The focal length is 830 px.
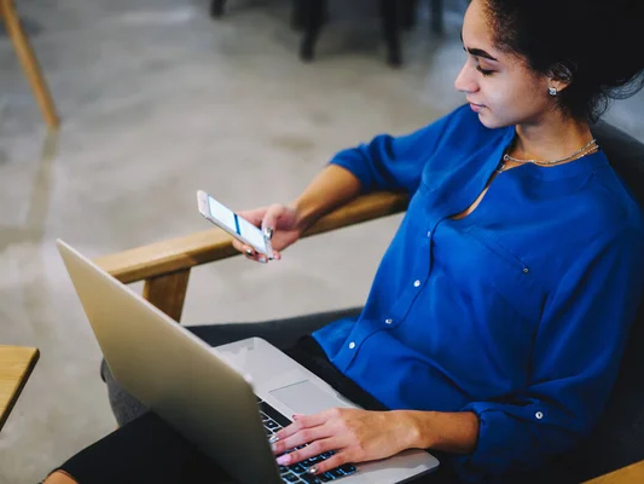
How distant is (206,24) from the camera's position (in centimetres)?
389

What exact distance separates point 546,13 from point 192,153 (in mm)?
2002

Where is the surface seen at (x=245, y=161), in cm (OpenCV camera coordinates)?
(-26, -28, 286)

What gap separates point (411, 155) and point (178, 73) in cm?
220

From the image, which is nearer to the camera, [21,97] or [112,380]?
[112,380]

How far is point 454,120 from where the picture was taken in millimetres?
1357

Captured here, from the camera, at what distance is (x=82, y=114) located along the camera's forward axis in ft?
10.3

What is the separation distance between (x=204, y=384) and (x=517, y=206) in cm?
53

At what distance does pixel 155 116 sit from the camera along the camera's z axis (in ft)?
10.3

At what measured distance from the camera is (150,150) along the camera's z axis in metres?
2.93

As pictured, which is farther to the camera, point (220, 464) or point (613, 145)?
point (613, 145)

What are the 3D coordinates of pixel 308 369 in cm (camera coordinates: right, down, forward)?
(-2, 20, 130)

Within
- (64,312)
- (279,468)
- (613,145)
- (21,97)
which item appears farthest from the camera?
(21,97)

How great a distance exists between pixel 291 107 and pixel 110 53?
0.92 meters

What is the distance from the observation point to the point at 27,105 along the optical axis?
3182 mm

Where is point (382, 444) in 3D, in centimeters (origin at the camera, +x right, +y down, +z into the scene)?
(8, 26, 108)

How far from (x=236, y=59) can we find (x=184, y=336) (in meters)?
2.86

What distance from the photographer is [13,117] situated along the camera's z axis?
122 inches

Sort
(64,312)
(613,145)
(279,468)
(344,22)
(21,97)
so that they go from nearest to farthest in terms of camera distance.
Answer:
(279,468) < (613,145) < (64,312) < (21,97) < (344,22)

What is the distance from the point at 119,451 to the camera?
1111 mm

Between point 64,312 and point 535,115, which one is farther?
point 64,312

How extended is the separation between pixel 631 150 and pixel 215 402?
776 millimetres

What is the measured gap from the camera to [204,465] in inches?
44.4
